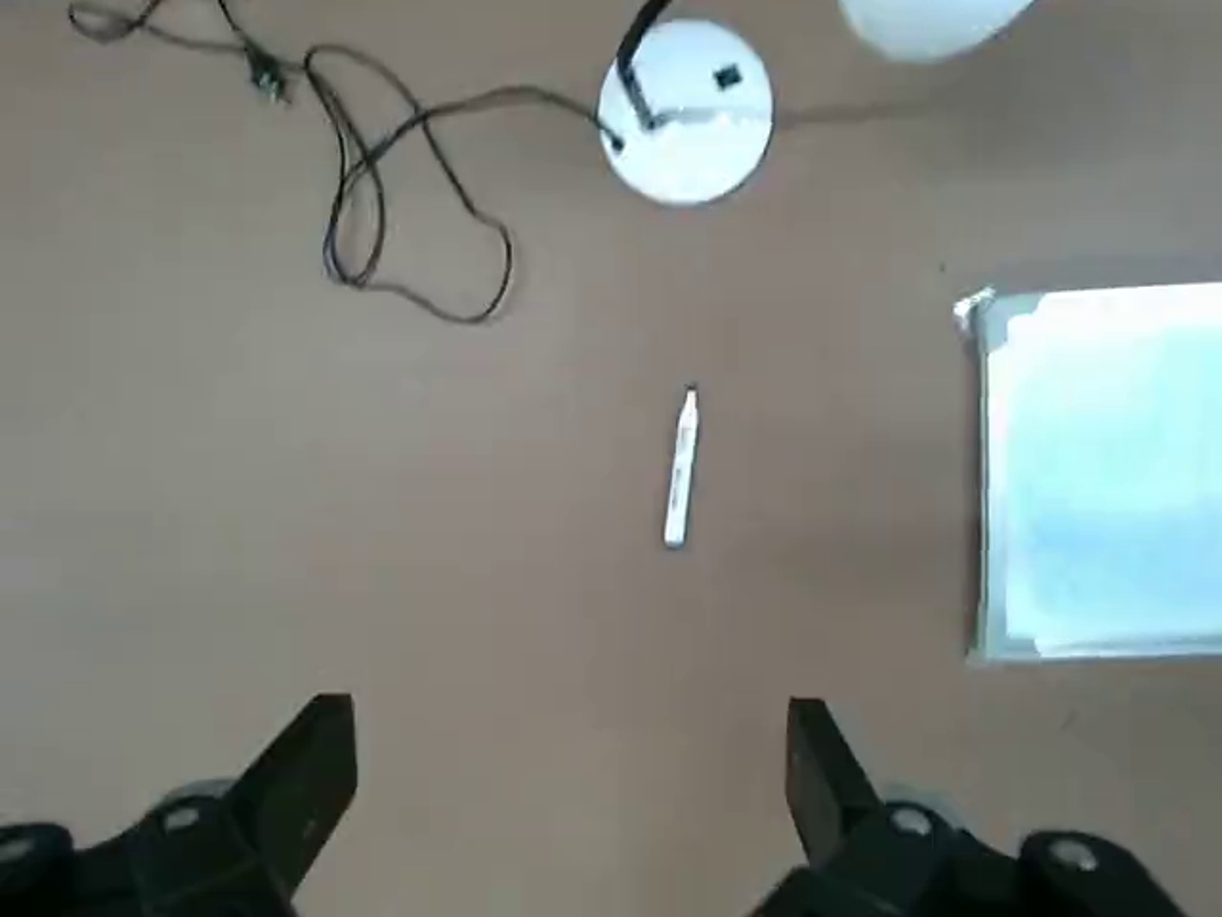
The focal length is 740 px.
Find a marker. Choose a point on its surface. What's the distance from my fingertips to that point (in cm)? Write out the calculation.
Where the fingertips would meet: pixel (575, 709), depth ≈ 15.6 cm
Marker: pixel (690, 419), depth ≈ 62.1 cm
Ahead = object depth − fingertip depth = 62.1 − 15.6 = 46.5 cm
Right of the fingertips ≈ 7.2 cm
Down from the fingertips ≈ -9.2 cm
Distance = √(ahead² + right² + down²) = √(46.5² + 7.2² + (-9.2)²) = 47.9 cm
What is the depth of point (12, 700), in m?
0.700
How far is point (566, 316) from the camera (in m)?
0.626
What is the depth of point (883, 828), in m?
0.095
